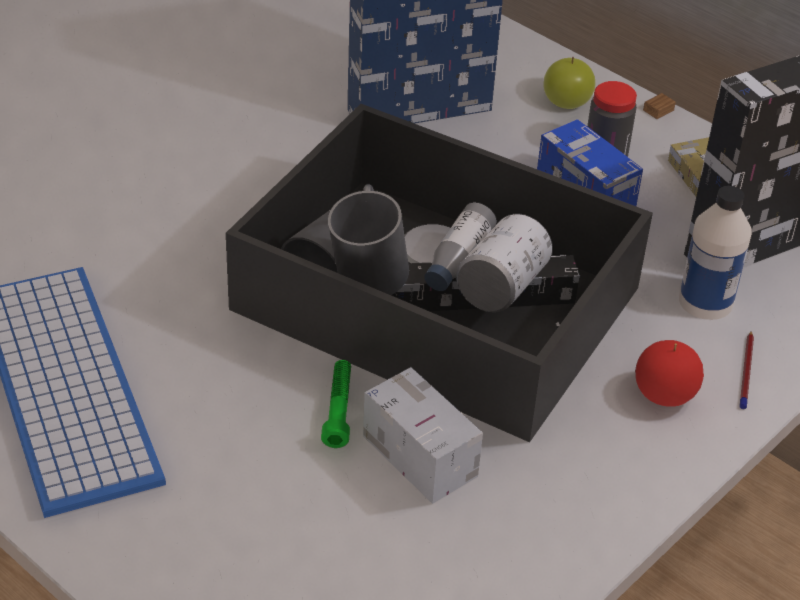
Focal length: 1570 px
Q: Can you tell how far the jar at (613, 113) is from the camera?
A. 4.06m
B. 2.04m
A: B
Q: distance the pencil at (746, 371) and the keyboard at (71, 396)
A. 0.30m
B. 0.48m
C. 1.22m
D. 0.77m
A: D
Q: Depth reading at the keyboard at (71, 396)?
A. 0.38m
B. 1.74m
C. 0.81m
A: B
